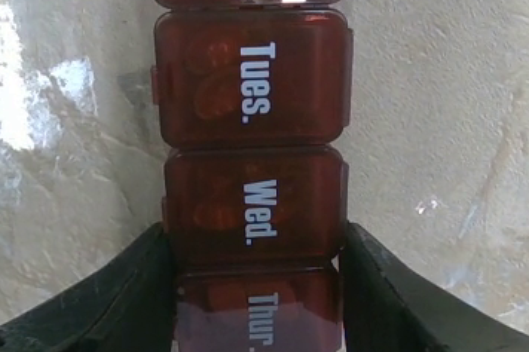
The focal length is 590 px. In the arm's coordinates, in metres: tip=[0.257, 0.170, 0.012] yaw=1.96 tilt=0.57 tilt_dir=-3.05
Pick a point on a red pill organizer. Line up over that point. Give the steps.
Red pill organizer: pixel (250, 97)
Going straight down, the gripper lands at: (258, 235)
Error right in the image ≈ -0.005 m
Error up in the image ≈ 0.040 m
Image right, in the arm's axes = (cos(yaw), sin(yaw)) = (cos(1.96), sin(1.96)) = (-0.379, 0.925)
Image up, in the arm's axes = (-sin(yaw), cos(yaw)) = (-0.925, -0.379)
Move = error right · image right + error up · image up = -0.005 · (-0.379, 0.925) + 0.040 · (-0.925, -0.379) = (-0.035, -0.020) m
New position = tip + move = (0.257, 0.170) + (-0.035, -0.020) = (0.222, 0.150) m
Distance to move = √((-0.035)² + (-0.020)²) = 0.040 m
Already lined up (within 0.02 m)? 0.040 ≥ 0.02, so no
